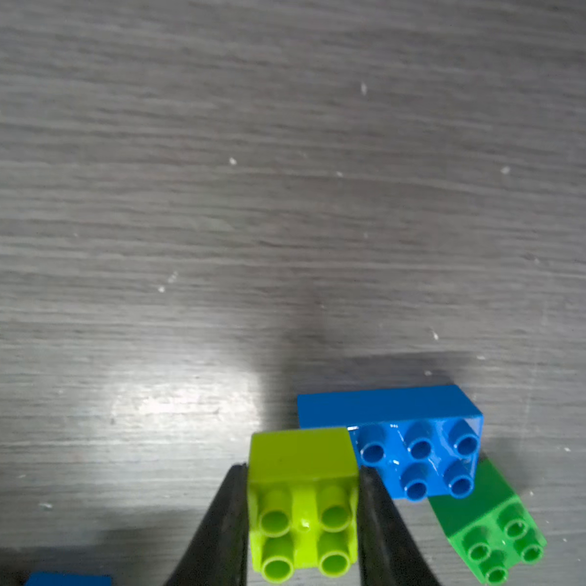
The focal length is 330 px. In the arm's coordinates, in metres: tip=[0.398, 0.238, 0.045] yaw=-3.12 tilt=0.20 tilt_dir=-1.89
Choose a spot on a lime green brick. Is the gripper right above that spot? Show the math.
Lime green brick: pixel (303, 511)
Where the gripper would land: (315, 482)
Error right in the picture ≈ -0.004 m
Error up in the picture ≈ -0.001 m
Picture right, in the arm's axes = (cos(yaw), sin(yaw)) = (cos(-3.12), sin(-3.12)) = (-1.000, -0.022)
Picture up, in the arm's axes = (-sin(yaw), cos(yaw)) = (0.022, -1.000)
Move = error right * picture right + error up * picture up = -0.004 * (-1.000, -0.022) + (-0.001) * (0.022, -1.000) = (0.004, 0.001) m
Goal = tip + move = (0.398, 0.238) + (0.004, 0.001) = (0.402, 0.239) m
Distance to move = sqrt(0.004^2 + 0.001^2) = 0.004 m
Lined up (within 0.02 m)? 0.004 < 0.02, so yes
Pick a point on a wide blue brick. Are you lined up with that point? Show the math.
Wide blue brick: pixel (415, 445)
Where the gripper would land: (315, 482)
Error right in the picture ≈ 0.035 m
Error up in the picture ≈ -0.002 m
Picture right, in the arm's axes = (cos(yaw), sin(yaw)) = (cos(-3.12), sin(-3.12)) = (-1.000, -0.022)
Picture up, in the arm's axes = (-sin(yaw), cos(yaw)) = (0.022, -1.000)
Move = error right * picture right + error up * picture up = 0.035 * (-1.000, -0.022) + (-0.002) * (0.022, -1.000) = (-0.035, 0.001) m
Goal = tip + move = (0.398, 0.238) + (-0.035, 0.001) = (0.363, 0.239) m
Distance to move = sqrt((-0.035)^2 + 0.001^2) = 0.035 m
Lined up (within 0.02 m)? 0.035 >= 0.02, so no
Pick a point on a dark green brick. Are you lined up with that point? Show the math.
Dark green brick: pixel (488, 533)
Where the gripper would land: (315, 482)
Error right in the picture ≈ 0.068 m
Error up in the picture ≈ -0.042 m
Picture right, in the arm's axes = (cos(yaw), sin(yaw)) = (cos(-3.12), sin(-3.12)) = (-1.000, -0.022)
Picture up, in the arm's axes = (-sin(yaw), cos(yaw)) = (0.022, -1.000)
Move = error right * picture right + error up * picture up = 0.068 * (-1.000, -0.022) + (-0.042) * (0.022, -1.000) = (-0.069, 0.041) m
Goal = tip + move = (0.398, 0.238) + (-0.069, 0.041) = (0.329, 0.279) m
Distance to move = sqrt((-0.069)^2 + 0.041^2) = 0.080 m
Lined up (within 0.02 m)? 0.080 >= 0.02, so no
